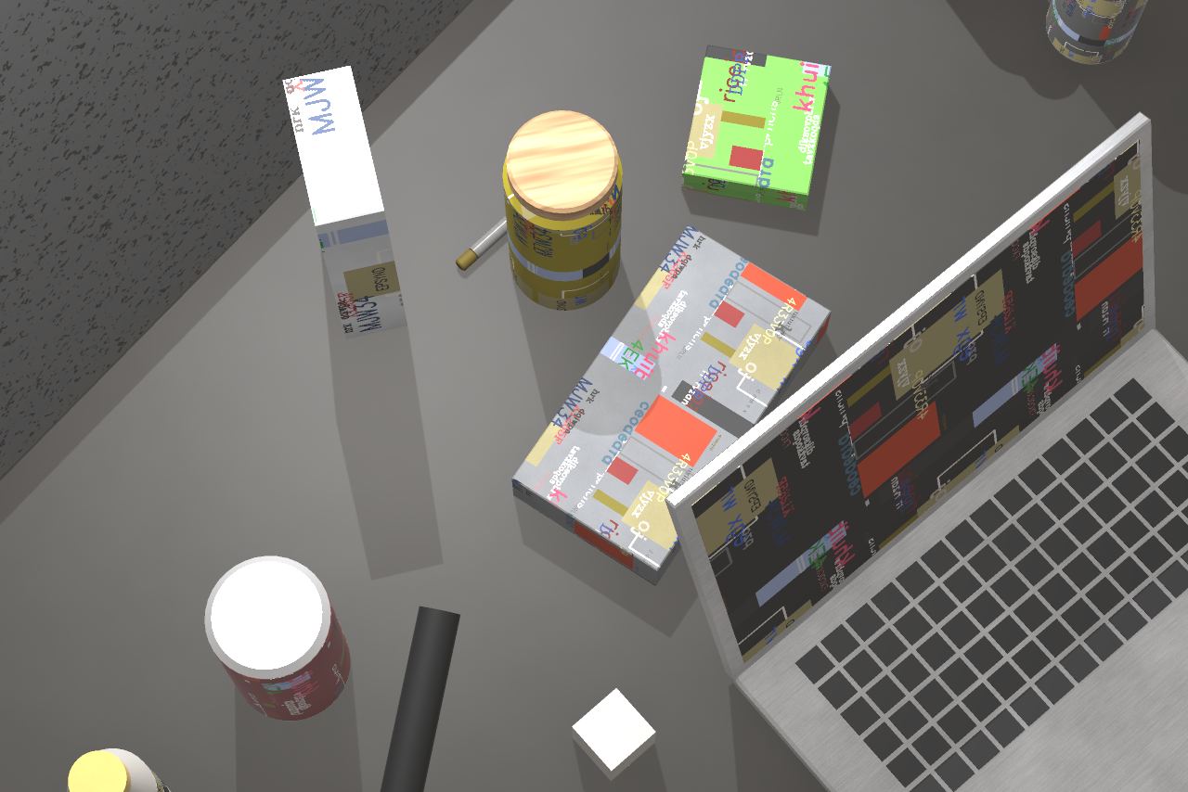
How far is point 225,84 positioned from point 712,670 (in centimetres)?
77.3

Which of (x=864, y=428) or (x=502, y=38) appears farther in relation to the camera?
(x=502, y=38)

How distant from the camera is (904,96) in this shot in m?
1.558

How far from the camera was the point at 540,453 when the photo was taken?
1.448 meters

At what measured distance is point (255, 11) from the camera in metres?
1.957

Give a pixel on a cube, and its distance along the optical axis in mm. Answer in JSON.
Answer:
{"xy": [613, 734], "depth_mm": 1402}

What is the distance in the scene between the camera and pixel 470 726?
143.6 cm

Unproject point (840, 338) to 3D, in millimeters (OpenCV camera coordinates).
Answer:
(146, -34, 1509)

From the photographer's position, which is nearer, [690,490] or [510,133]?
[690,490]

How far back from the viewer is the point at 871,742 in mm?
1420

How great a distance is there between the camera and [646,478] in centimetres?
144.4

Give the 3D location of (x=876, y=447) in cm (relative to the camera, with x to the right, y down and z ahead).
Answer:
(15.1, 2.8, 136.4)

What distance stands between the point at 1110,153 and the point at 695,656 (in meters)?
0.366

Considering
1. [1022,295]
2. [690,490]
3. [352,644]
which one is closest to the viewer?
[690,490]

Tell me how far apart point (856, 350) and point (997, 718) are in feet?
0.850

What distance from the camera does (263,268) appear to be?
1522 mm

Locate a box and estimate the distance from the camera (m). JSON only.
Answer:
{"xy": [668, 399], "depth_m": 1.458}

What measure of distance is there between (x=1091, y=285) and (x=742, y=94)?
0.252 meters

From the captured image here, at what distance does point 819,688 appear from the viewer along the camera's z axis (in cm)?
143.0
